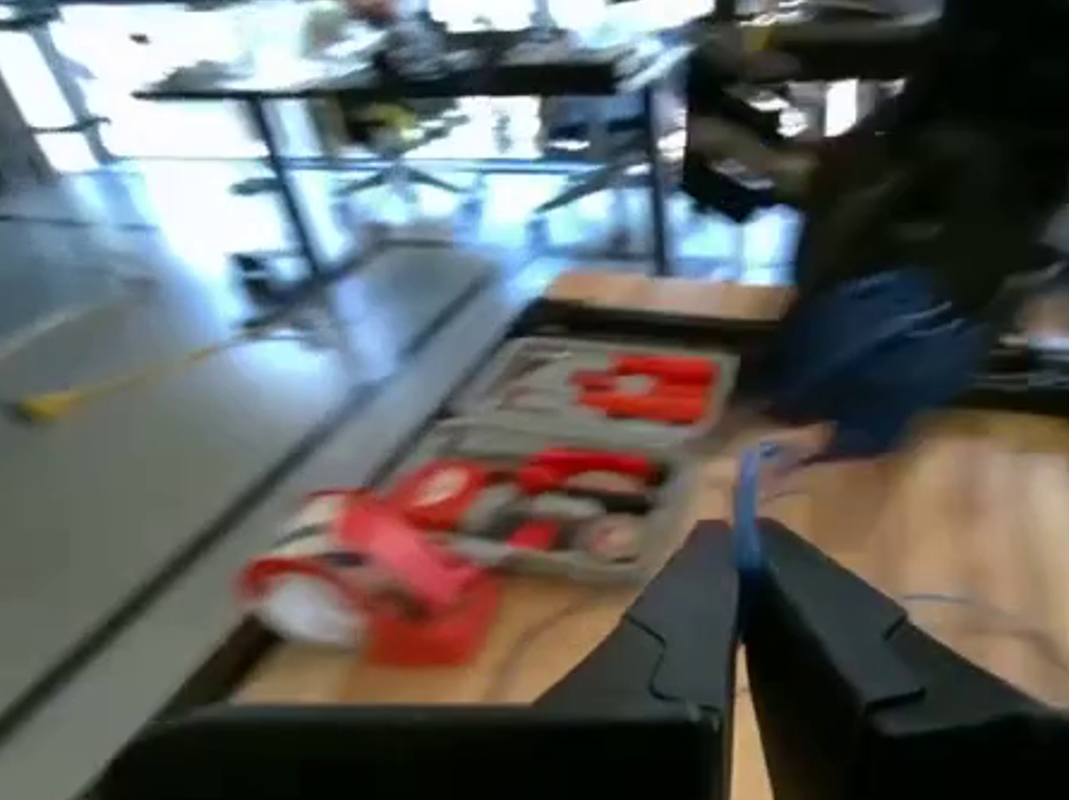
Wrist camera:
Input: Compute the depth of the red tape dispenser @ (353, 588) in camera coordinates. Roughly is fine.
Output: Approximately 42 centimeters.
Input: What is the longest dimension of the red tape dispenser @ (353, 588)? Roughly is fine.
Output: Approximately 12 centimeters.
